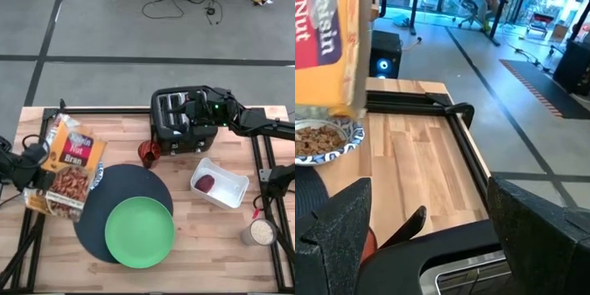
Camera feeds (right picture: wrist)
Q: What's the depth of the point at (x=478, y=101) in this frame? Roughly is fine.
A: Estimated at 9 feet.
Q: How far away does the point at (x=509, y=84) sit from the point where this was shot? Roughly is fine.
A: About 10 feet.
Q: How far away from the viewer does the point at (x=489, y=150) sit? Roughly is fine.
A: The depth is 7 feet.
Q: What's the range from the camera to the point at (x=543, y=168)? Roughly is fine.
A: Maybe 7 feet.
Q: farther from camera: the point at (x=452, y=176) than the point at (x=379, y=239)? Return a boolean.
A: True
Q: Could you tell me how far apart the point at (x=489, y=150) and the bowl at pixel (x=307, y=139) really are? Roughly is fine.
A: It comes to 6 feet.
